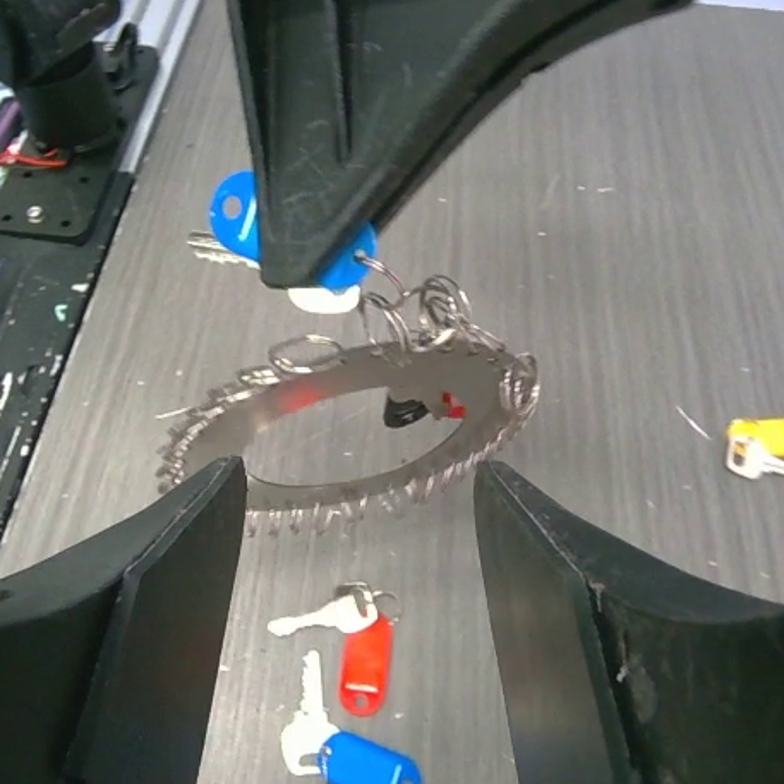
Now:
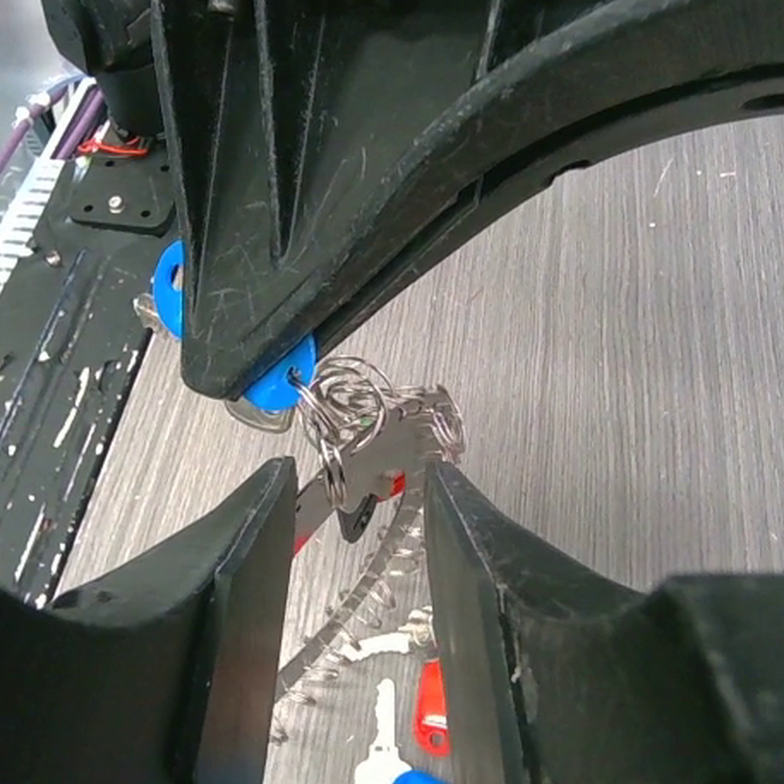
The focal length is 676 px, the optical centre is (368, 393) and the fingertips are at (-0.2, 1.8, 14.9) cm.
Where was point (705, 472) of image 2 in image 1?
[591, 451]
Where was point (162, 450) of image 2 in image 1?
[89, 449]
